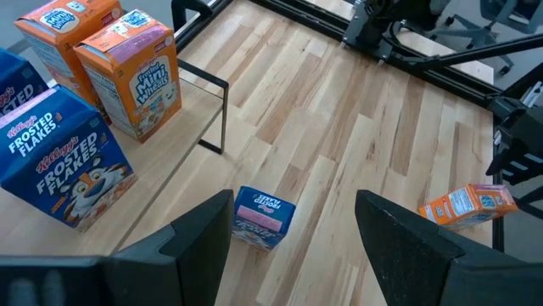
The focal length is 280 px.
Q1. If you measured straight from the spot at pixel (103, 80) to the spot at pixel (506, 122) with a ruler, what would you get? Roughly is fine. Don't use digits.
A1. four hundred eighty-one millimetres

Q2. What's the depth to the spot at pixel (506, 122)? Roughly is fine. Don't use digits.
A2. three hundred sixty-eight millimetres

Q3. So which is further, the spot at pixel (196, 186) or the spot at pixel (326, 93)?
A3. the spot at pixel (326, 93)

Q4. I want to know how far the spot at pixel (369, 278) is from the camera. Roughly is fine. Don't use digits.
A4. four hundred thirty-eight millimetres

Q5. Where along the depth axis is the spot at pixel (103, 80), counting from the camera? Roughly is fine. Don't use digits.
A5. two hundred thirty-six millimetres

